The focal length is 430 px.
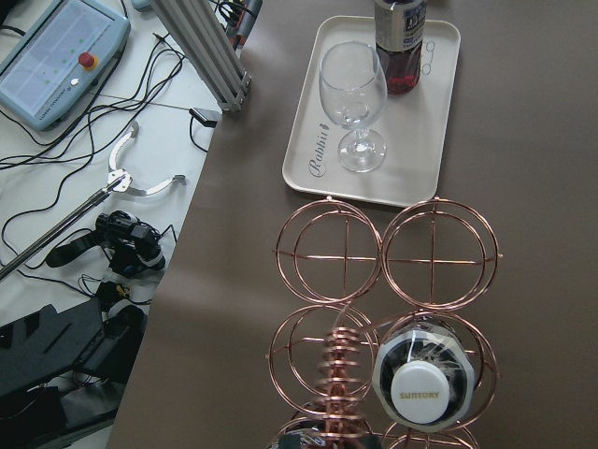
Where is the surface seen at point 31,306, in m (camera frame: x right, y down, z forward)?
(-0.480, 0.142, 0.776)

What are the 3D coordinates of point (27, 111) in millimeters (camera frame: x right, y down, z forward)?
(-549, -233, 875)

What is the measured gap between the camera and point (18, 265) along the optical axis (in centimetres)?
77.1

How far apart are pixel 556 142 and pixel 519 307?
0.229 meters

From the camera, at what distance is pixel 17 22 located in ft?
3.285

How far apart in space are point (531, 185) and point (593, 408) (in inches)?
10.80

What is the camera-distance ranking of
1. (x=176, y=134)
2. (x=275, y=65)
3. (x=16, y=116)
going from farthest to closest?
(x=16, y=116) > (x=176, y=134) > (x=275, y=65)

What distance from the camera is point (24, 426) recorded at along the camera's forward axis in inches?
25.47

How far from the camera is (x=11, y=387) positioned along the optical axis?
564 mm

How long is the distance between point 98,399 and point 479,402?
1.864 feet

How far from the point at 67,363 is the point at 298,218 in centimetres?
36.8

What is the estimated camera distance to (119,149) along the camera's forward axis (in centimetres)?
82.9

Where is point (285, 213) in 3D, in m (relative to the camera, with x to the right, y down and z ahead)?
(-0.020, -0.019, 0.629)

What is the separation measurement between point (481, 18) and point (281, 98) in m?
0.326

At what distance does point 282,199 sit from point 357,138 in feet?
0.463

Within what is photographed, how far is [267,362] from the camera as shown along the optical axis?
0.574 meters

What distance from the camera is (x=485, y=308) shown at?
541 millimetres

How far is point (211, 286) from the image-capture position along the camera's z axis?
0.618 m

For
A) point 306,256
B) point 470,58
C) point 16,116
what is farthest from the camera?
point 16,116

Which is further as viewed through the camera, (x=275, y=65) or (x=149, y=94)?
(x=149, y=94)

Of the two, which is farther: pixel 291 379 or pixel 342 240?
pixel 342 240

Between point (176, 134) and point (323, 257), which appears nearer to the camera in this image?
point (323, 257)

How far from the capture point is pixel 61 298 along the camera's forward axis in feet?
2.523
